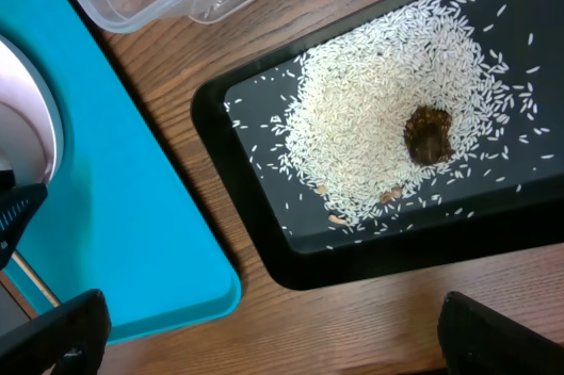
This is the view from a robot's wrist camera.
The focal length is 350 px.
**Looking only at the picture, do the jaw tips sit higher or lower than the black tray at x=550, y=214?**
Lower

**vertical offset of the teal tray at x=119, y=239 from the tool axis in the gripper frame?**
14 centimeters down

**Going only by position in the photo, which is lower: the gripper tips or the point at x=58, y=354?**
The point at x=58, y=354

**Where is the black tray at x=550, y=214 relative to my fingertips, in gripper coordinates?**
20 centimeters to the right / 5 centimeters down / 15 centimeters forward

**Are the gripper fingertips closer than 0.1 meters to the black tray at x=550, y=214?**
No

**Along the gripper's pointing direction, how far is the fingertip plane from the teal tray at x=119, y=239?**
25 centimeters

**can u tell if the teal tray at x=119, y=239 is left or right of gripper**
Left

